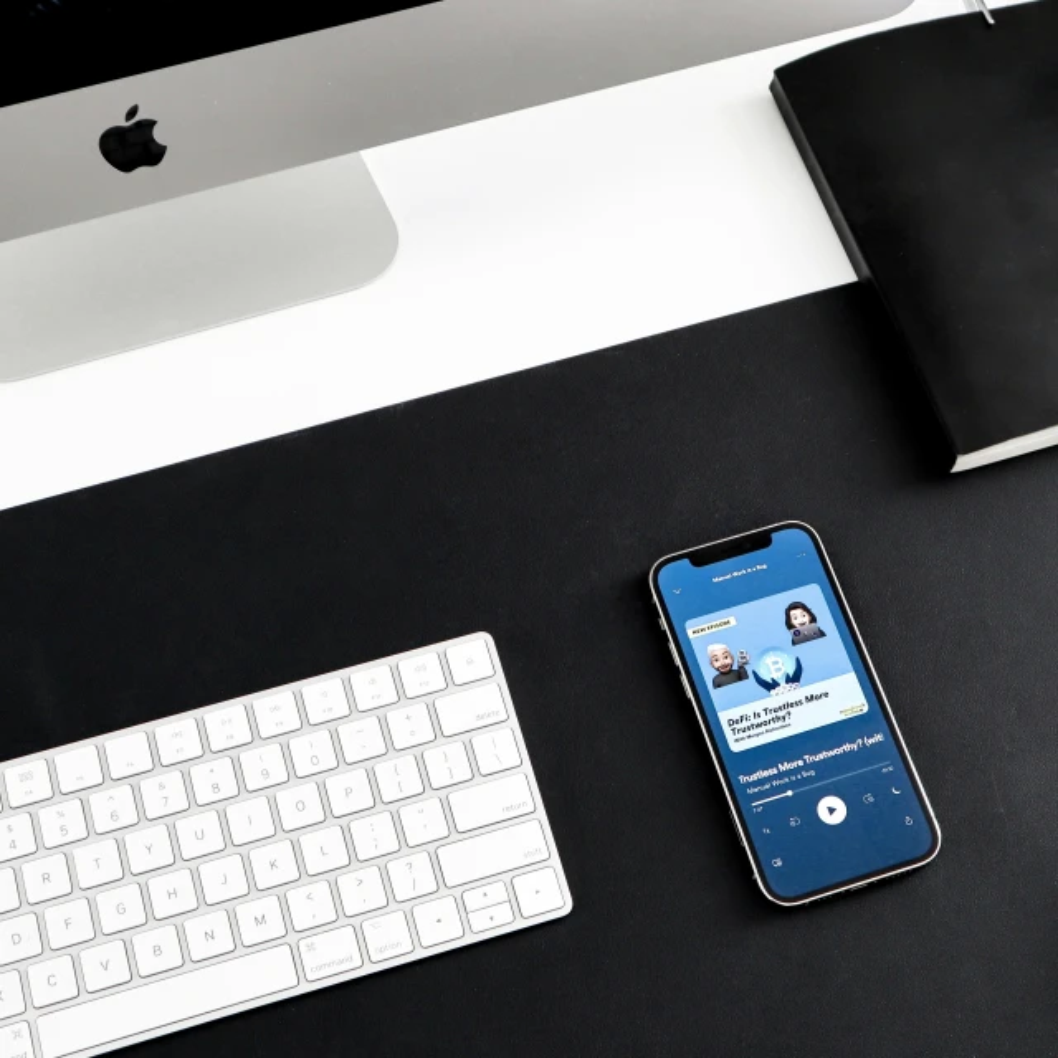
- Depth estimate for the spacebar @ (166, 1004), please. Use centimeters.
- Around 67.9 cm
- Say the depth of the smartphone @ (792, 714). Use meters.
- Around 0.715 m
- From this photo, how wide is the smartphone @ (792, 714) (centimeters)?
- Around 7.1 cm
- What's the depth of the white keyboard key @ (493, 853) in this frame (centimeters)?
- Around 70.0 cm
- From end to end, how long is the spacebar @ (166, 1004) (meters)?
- Around 0.099 m
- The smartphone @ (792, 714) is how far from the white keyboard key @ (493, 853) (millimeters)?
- Around 130 mm
